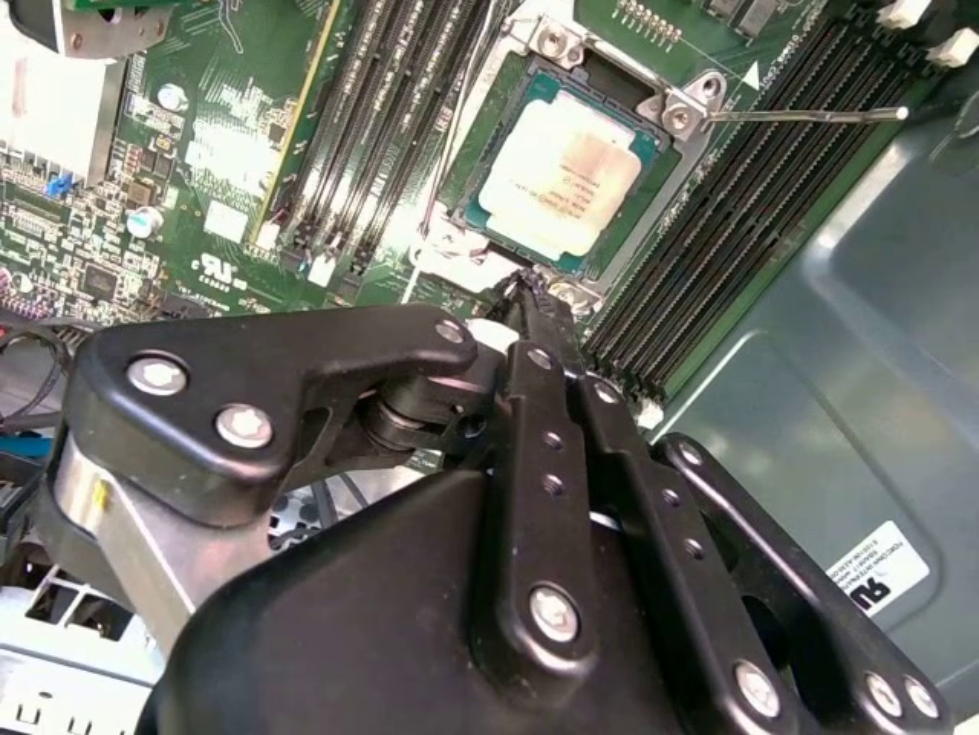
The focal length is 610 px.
Does the cpu near (x=569, y=173) have a width larger than 0.03 meters?
Options: No | Yes
Answer: Yes
Please report the distance between the lens and the cpu near (x=569, y=173).
Options: 0.338 meters | 0.196 meters
Answer: 0.196 meters
